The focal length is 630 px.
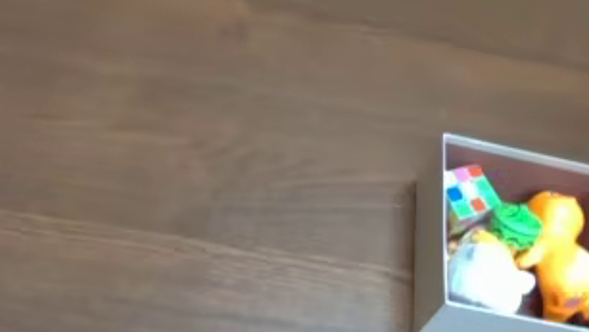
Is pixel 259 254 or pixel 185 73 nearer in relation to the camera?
pixel 259 254

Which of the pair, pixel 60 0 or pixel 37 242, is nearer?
pixel 37 242

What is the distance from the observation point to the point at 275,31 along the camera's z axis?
81.7 cm

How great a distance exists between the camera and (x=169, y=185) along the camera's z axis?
0.658m

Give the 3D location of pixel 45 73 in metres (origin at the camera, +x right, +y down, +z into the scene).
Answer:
(-0.279, -0.104, 0.714)

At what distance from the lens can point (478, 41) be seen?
0.866 metres

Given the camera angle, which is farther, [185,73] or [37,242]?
[185,73]

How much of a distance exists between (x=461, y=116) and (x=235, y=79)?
289mm

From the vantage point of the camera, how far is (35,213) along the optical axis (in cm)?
61.5

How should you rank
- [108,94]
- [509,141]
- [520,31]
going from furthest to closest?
1. [520,31]
2. [509,141]
3. [108,94]

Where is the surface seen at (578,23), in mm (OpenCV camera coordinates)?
(389, -194, 824)

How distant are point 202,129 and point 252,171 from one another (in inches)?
3.05

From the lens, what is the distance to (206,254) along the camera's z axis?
0.620 meters

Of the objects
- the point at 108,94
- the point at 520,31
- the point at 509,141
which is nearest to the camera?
the point at 108,94

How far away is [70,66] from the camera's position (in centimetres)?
72.7

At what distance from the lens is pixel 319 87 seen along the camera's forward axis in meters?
0.773

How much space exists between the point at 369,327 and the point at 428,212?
129 mm

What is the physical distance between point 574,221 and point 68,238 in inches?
20.05

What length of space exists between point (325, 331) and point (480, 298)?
0.486 ft

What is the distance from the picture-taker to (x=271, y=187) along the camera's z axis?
67.7cm

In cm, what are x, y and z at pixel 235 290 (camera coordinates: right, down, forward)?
(-5.6, 11.9, 60.3)

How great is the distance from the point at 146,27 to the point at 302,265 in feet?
1.201

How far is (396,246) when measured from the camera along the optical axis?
2.166ft
